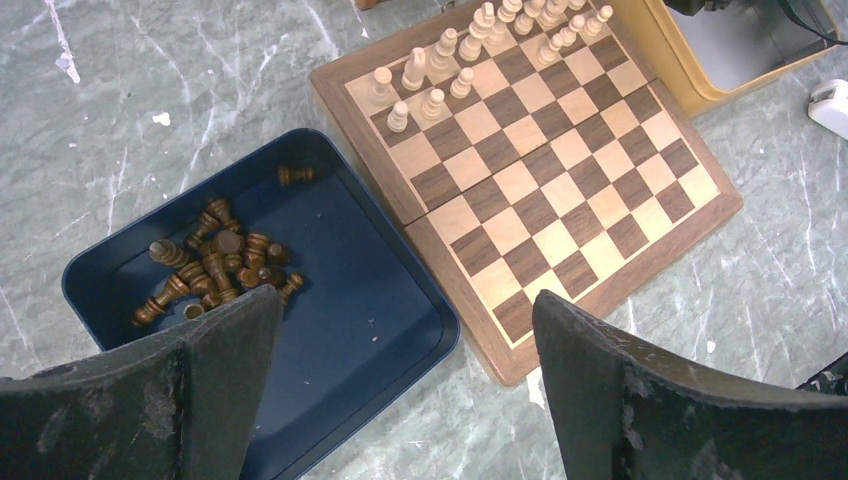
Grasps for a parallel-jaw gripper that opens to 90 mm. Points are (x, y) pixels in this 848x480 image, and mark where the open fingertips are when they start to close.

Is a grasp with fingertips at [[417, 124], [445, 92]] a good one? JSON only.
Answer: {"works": true}

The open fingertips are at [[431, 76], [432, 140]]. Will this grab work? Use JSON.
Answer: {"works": false, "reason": "blocked"}

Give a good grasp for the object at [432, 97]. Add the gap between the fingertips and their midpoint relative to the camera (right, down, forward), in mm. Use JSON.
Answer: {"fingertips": [[415, 107], [448, 111]], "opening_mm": 26, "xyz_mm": [7, -106, 344]}

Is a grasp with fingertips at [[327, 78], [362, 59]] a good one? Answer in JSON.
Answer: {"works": false, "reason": "misses"}

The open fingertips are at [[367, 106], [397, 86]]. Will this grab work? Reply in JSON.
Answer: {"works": true}

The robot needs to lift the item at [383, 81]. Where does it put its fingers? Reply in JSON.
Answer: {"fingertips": [[359, 98], [398, 86]]}

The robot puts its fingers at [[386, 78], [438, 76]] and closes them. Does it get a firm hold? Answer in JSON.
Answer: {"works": true}

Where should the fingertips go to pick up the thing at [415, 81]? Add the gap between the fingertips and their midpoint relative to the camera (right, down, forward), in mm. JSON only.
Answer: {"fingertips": [[391, 76], [433, 74]], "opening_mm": 34, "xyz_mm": [-8, -133, 343]}

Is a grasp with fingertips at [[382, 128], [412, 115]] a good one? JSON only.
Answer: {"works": true}

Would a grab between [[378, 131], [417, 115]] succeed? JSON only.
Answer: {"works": true}

